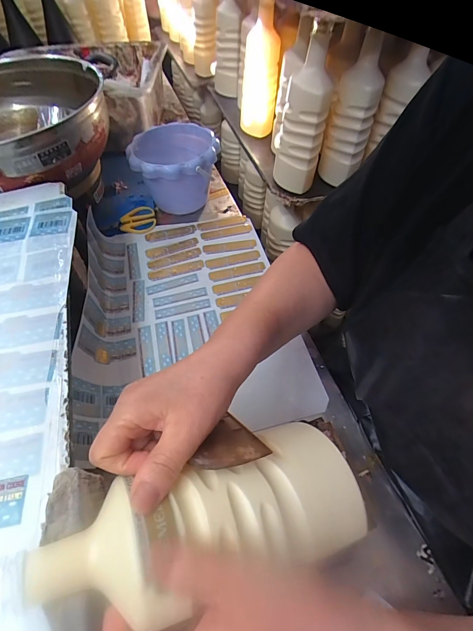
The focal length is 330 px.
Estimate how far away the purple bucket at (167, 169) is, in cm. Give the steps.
Endpoints: (126, 152), (220, 152)
Physical span: about 17.9 cm
Span in the image = 220 - 126 = 94 px
Distance from the camera = focal length * physical span / span in the image = 330 * 17.9 / 94 = 62.8 cm
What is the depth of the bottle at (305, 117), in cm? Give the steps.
Endpoints: (324, 20), (287, 191)
Physical span: about 30.2 cm
Span in the image = sqrt((324 - 287)^2 + (191 - 20)^2) = 175 px
Distance from the camera = focal length * physical span / span in the image = 330 * 30.2 / 175 = 56.9 cm
